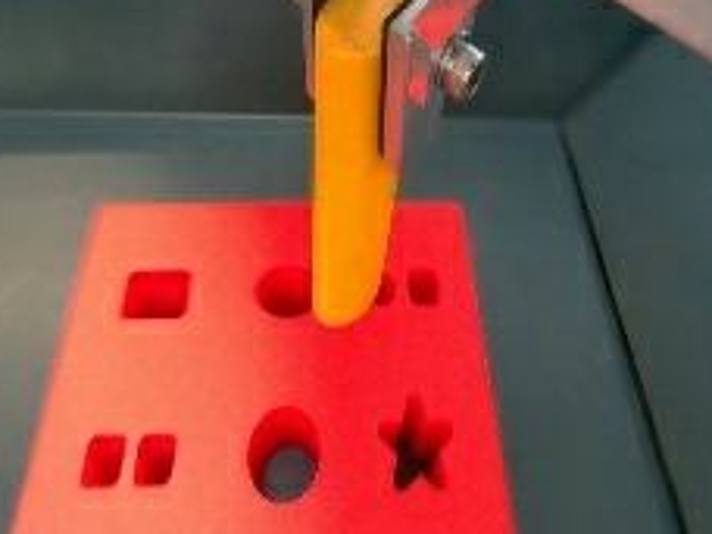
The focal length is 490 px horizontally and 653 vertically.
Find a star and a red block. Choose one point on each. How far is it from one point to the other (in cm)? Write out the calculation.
Star: pixel (416, 441), depth ≈ 26.2 cm
Red block: pixel (195, 398), depth ≈ 24.6 cm
Difference in the image plane ≈ 11.7 cm
Depth difference = 26.2 - 24.6 = 1.6 cm
Distance = sqrt(difference in the image plane^2 + depth difference^2) = sqrt(11.7^2 + 1.6^2) = 11.8 cm
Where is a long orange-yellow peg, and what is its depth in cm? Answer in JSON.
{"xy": [354, 188], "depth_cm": 14.9}
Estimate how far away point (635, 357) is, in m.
0.311
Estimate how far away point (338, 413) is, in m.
0.246
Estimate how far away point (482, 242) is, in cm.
35.9
